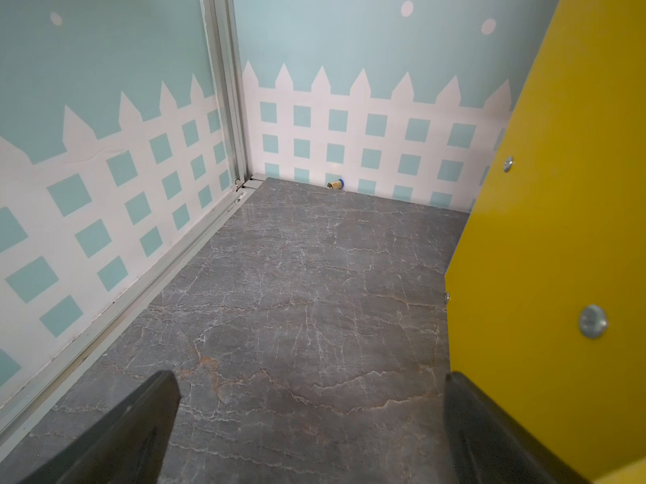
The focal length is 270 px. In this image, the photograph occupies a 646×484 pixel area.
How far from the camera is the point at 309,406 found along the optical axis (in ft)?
0.665

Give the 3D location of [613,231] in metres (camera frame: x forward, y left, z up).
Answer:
(0.099, -0.099, 0.003)

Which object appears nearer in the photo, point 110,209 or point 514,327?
point 514,327

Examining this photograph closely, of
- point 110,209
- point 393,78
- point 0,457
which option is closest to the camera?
point 0,457

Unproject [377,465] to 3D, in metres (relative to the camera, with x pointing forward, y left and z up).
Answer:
(0.180, -0.034, -0.135)

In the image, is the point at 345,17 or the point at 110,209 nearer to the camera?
the point at 110,209

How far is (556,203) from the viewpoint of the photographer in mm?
134

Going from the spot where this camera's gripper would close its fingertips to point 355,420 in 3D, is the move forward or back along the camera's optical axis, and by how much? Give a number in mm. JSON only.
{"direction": "forward", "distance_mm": 103}

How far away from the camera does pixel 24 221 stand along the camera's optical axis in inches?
8.45

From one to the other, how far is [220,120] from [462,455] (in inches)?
18.99

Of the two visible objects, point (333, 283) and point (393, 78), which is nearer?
point (333, 283)

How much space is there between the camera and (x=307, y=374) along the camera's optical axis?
220 mm

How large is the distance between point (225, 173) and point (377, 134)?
27.2 cm

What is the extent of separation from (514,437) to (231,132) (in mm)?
490

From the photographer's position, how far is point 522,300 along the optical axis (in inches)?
5.70

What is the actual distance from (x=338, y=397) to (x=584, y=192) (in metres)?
0.185

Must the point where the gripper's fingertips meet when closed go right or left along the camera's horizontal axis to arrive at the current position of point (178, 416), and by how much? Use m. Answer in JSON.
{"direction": "left", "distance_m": 0.098}

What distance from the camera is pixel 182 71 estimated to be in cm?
34.4

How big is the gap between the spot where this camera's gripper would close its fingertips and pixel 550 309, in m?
0.109

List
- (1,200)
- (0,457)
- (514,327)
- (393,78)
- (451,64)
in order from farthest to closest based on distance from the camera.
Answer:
(393,78) > (451,64) > (1,200) > (0,457) > (514,327)

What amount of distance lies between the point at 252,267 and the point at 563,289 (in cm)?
25.8

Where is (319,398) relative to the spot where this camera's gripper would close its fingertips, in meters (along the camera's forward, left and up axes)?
(0.112, -0.003, -0.062)

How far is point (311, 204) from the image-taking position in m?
0.405

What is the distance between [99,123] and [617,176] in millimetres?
376

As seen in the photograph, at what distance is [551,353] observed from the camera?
0.117 metres

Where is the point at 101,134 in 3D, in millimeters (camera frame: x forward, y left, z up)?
(261, 228, 103)

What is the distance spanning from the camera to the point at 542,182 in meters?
0.149
